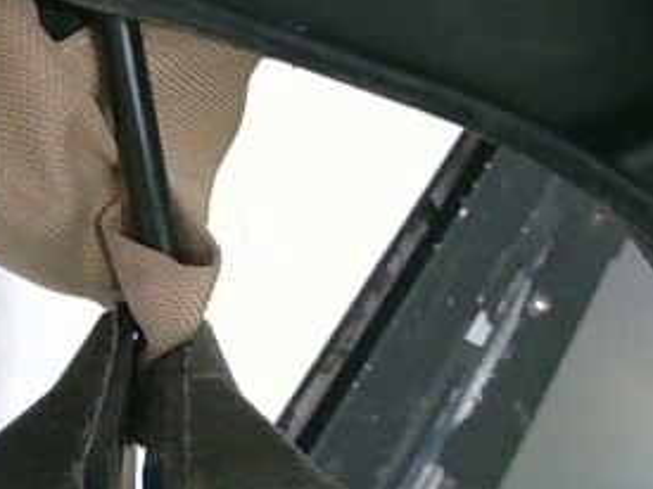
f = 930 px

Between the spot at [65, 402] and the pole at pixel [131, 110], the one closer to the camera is the spot at [65, 402].
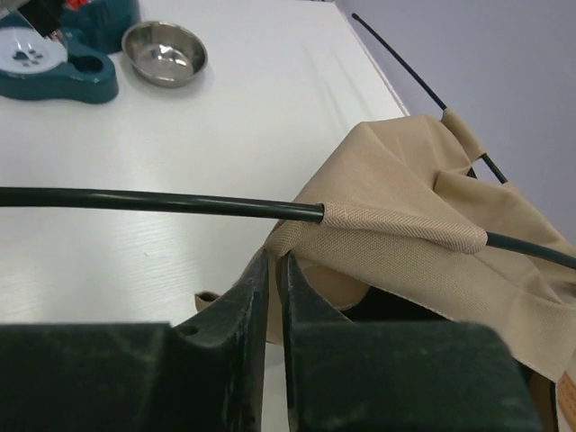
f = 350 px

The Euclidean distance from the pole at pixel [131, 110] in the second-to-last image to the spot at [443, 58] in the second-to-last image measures 4.4 centimeters.
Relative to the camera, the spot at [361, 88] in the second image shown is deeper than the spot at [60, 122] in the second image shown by 23.2 centimeters.
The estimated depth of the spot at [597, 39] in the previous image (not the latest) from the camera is 10.5 centimeters.
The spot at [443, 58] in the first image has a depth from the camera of 10.8 centimeters.
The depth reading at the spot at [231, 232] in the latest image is 44.9 centimeters.
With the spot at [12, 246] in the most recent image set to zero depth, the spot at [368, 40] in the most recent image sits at 39.1 centimeters.
